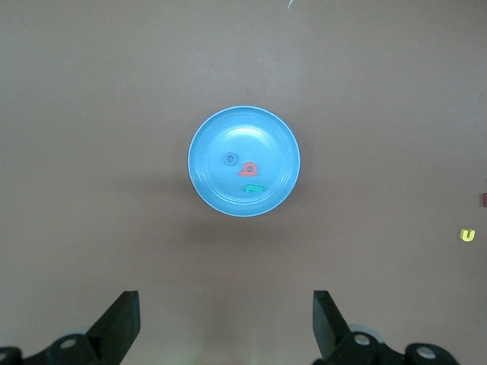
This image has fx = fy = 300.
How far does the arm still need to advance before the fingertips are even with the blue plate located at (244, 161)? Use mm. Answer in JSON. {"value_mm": 383}
